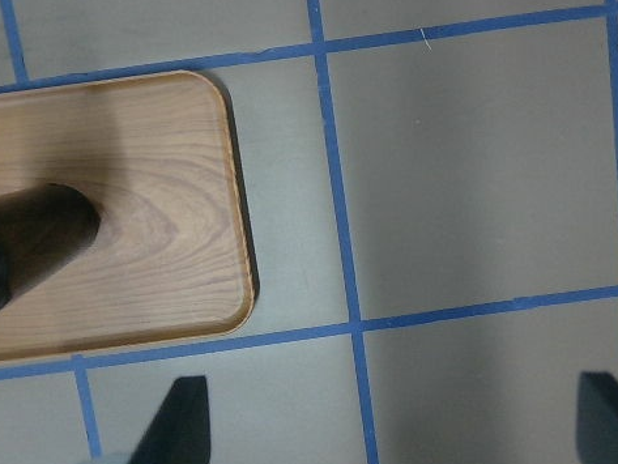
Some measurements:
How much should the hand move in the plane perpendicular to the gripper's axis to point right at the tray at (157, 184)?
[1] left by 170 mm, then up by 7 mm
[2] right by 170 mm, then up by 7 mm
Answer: [1]
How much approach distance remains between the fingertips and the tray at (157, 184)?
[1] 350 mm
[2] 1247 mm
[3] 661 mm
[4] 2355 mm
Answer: [1]
